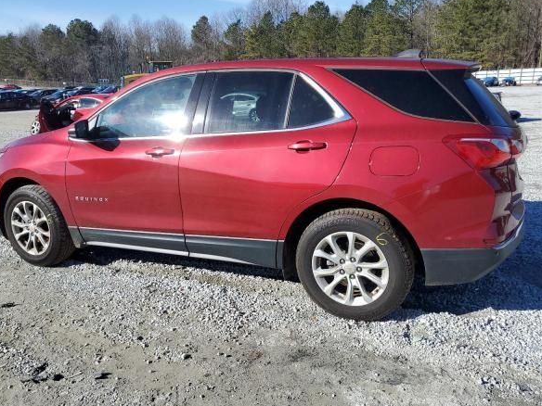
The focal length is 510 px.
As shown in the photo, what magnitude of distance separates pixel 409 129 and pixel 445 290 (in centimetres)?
148

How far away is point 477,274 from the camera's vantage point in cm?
337

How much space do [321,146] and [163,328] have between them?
5.49 ft

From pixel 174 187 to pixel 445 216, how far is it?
200cm

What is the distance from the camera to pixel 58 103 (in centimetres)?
1609

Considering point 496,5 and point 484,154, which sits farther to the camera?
point 496,5

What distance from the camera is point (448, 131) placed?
3.26 metres

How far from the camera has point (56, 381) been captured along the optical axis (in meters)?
2.94

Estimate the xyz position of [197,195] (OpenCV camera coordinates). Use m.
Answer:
(-0.56, -0.06, 3.88)

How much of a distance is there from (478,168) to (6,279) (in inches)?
155

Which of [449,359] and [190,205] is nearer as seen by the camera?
[449,359]

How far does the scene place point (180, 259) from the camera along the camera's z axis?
192 inches

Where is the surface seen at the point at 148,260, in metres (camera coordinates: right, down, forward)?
(-1.18, 0.55, 4.85)

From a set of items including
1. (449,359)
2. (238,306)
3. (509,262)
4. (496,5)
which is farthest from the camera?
(496,5)

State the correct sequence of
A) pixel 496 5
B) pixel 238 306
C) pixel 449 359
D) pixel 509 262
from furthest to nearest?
pixel 496 5 > pixel 509 262 > pixel 238 306 > pixel 449 359

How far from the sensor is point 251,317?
3709 millimetres

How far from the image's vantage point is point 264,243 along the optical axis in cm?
378

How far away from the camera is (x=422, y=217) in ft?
10.8

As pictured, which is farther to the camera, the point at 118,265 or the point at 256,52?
the point at 256,52

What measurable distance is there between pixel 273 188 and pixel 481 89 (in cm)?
164

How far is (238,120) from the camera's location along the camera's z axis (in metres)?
3.84

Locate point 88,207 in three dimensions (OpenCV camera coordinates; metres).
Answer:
(-1.57, 0.04, 4.36)

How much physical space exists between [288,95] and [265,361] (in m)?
1.87
